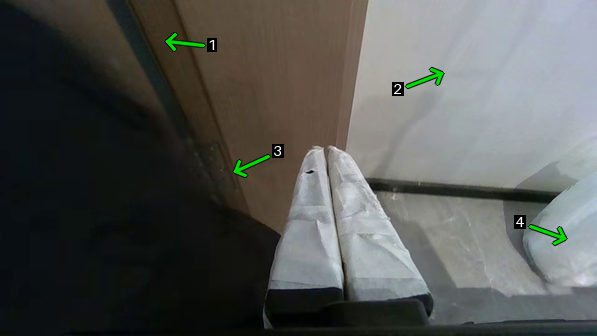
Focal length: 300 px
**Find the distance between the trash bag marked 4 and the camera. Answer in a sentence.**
The camera sees the trash bag marked 4 at a depth of 63.9 cm.

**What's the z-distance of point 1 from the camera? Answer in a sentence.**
Along the camera's viewing axis, point 1 is 35.3 cm out.

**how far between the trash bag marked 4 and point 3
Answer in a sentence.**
In the real scene, the trash bag marked 4 and point 3 are separated by 69.8 cm, point to point.

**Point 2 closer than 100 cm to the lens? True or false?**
true

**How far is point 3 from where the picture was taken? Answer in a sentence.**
Seen from the camera, point 3 lies at a depth of 55.8 cm.

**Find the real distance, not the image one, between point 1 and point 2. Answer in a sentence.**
The Euclidean distance from point 1 to point 2 measures 44.0 cm.

